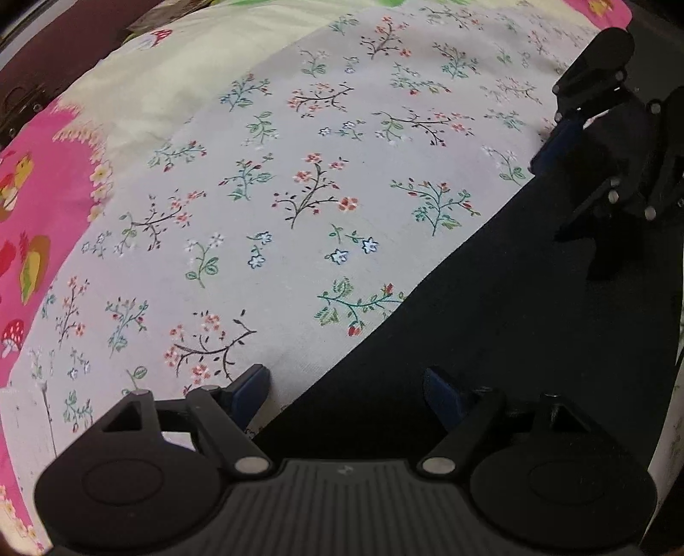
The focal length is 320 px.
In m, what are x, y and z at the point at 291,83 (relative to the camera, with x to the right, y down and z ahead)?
(-0.045, -0.182, 0.228)

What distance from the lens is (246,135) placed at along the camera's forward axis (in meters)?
0.209

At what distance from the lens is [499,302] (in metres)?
0.142

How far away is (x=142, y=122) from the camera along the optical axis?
21.1 cm

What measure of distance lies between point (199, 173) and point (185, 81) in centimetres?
10.9

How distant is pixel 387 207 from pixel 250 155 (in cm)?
10.4

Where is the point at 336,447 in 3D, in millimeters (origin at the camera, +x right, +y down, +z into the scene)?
(-3, 66, 127)

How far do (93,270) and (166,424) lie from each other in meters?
0.171

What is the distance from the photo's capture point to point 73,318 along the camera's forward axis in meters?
0.169

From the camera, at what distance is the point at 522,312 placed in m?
0.140

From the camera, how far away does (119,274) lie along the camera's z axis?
17.7cm

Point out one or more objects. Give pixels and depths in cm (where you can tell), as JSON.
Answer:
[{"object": "floral sheet", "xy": [299, 192], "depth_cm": 18.5}, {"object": "pink patterned cover", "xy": [38, 205]}]

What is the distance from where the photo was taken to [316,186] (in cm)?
18.6

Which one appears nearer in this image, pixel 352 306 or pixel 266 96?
pixel 352 306

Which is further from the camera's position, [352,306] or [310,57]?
[310,57]

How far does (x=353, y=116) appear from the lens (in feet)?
0.692

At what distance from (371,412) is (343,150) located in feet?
0.529
